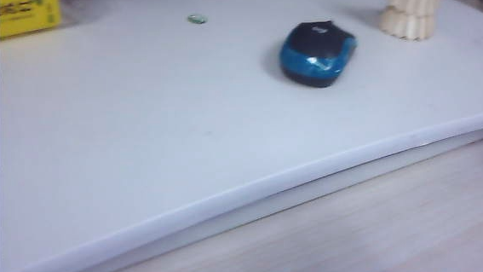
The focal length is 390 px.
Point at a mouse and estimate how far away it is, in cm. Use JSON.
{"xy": [316, 51], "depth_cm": 30.5}
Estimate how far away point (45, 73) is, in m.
0.286
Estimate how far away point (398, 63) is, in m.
0.372
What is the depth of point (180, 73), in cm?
31.0
